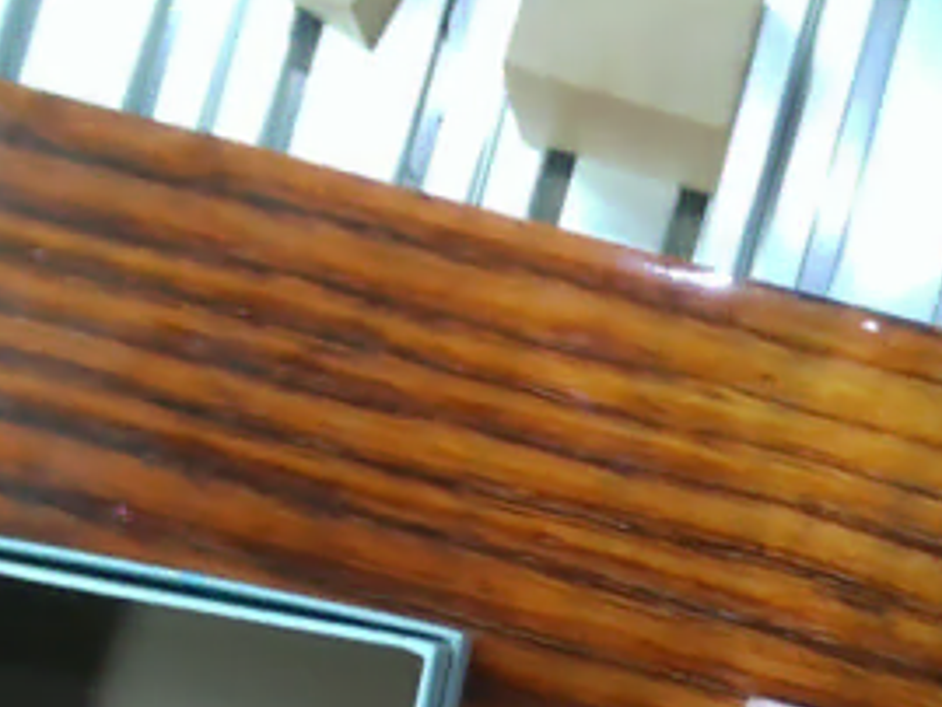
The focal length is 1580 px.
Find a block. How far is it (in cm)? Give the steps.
Location: (639, 22)
Edges: (520, 19), (744, 75)
Size in pixels = sqrt((744 - 520)**2 + (75 - 19)**2) = 231 px
Physical size ~ 5.9 cm
Distance = focal length * physical size / size in pixels = 1580 * 5.9 / 231 = 40.4 cm
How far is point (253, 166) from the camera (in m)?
0.455
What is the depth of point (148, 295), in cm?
45.4
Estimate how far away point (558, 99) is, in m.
0.417
